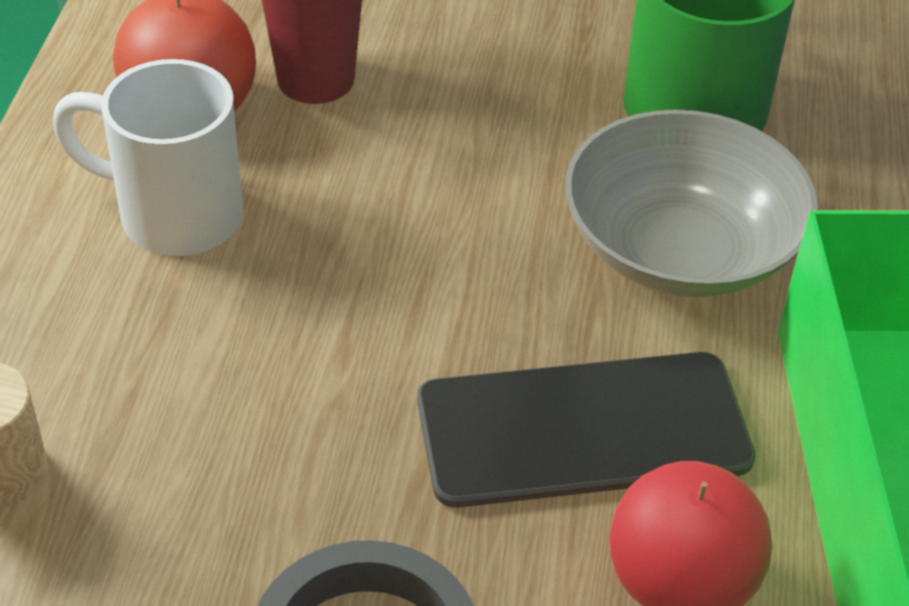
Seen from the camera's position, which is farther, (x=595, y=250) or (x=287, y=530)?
(x=595, y=250)

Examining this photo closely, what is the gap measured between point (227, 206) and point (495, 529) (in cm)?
24.0

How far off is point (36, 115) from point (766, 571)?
1.668ft

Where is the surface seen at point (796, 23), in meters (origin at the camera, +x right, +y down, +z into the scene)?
(0.219, -0.179, 1.024)

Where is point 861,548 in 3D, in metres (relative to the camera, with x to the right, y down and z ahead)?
(0.176, 0.106, 0.690)

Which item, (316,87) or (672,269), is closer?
(672,269)

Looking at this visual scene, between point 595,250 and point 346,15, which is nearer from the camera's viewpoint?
point 595,250

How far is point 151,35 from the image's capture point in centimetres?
88.5

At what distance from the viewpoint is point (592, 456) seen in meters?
0.771

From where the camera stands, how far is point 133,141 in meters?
0.810

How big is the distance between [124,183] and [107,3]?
0.734ft

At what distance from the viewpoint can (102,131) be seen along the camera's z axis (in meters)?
0.934

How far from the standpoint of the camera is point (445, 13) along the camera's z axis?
1020mm

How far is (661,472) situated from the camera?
27.63 inches

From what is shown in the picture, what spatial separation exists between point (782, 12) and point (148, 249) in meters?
0.371

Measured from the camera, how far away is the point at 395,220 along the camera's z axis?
890mm

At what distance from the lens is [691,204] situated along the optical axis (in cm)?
90.0
